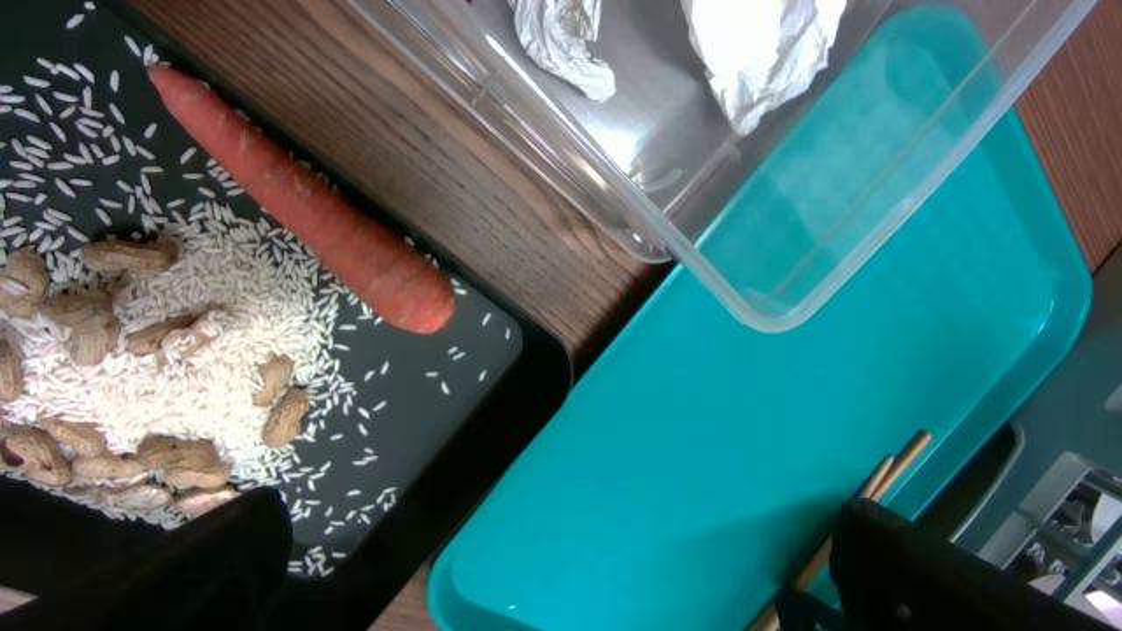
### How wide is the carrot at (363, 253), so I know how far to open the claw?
2.1 centimetres

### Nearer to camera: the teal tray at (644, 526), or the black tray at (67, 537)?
the black tray

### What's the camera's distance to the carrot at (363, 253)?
21.1 centimetres

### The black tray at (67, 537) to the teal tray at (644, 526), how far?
27.5 centimetres

